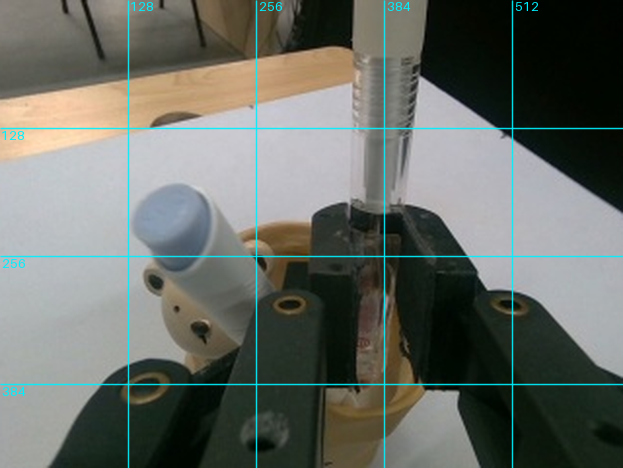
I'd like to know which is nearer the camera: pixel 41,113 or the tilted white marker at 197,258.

the tilted white marker at 197,258

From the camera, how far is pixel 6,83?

~1.438 meters

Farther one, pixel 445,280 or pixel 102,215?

pixel 102,215

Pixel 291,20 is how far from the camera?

~1.642 meters

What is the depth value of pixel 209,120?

~0.321 meters

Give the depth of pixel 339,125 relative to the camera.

~0.349 meters

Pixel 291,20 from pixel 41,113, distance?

~1.517 meters

